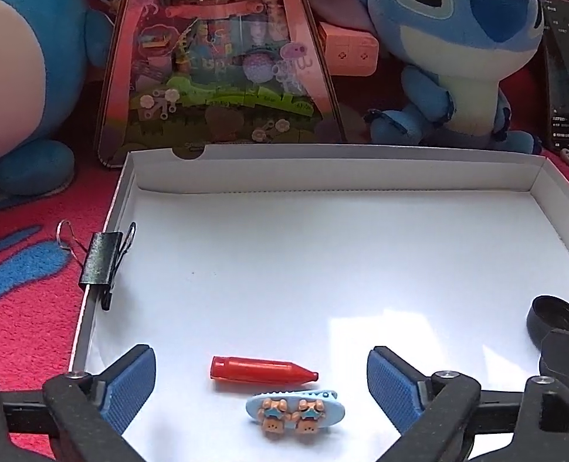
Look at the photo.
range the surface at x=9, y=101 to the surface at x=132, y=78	8 centimeters.
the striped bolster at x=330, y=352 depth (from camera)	No striped bolster in this image.
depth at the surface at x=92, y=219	26 centimeters.
